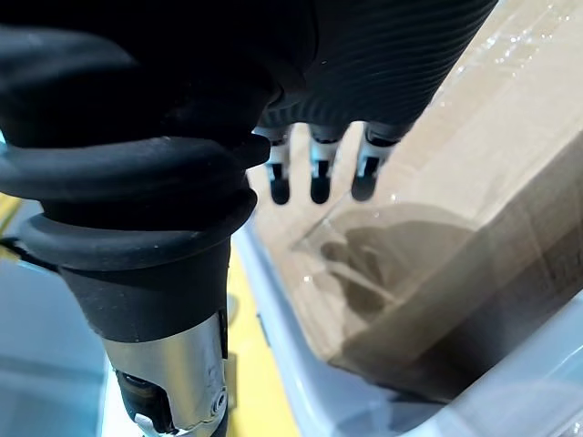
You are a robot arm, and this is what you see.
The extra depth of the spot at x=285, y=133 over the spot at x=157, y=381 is 5.3 cm.
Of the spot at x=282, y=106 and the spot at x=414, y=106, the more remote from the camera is the spot at x=414, y=106.
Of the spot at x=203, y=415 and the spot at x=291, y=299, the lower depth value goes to the spot at x=203, y=415.
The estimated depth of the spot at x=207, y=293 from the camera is 6.6 cm.
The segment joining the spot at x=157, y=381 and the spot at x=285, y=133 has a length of 10.3 cm.
